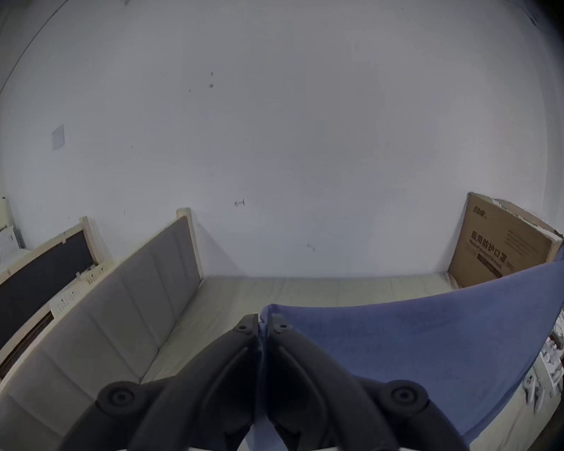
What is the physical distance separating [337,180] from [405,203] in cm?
35.7

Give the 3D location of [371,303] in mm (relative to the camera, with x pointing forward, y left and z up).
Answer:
(797, -405, -340)

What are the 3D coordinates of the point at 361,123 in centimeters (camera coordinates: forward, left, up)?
(72.8, -33.4, 42.1)

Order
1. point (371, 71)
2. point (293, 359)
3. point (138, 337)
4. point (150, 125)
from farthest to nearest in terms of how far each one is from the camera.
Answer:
point (150, 125) > point (371, 71) > point (138, 337) > point (293, 359)

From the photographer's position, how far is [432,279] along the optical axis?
0.908 meters

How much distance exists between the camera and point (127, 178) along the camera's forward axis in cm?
84.3

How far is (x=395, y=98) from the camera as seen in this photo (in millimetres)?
669

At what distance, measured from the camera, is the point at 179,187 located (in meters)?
0.861

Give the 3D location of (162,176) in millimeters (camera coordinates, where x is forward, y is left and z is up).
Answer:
(842, 575, 246)

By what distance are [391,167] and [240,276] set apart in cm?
90.5

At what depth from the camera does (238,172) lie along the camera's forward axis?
0.833 metres

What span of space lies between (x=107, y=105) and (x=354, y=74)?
1246 millimetres

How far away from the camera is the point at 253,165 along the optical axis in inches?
32.27

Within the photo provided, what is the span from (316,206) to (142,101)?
0.990 meters

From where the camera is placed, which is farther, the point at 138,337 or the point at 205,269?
the point at 205,269

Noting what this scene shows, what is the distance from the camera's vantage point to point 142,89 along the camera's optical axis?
2.205 feet

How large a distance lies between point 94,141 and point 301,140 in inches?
45.91

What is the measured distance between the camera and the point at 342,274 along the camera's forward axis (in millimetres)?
996

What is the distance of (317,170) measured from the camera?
2.684ft

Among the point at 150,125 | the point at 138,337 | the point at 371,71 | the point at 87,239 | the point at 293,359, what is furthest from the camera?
the point at 87,239

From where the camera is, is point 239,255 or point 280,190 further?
point 239,255

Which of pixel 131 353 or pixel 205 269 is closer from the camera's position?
pixel 131 353

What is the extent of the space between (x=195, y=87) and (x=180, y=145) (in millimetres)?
275
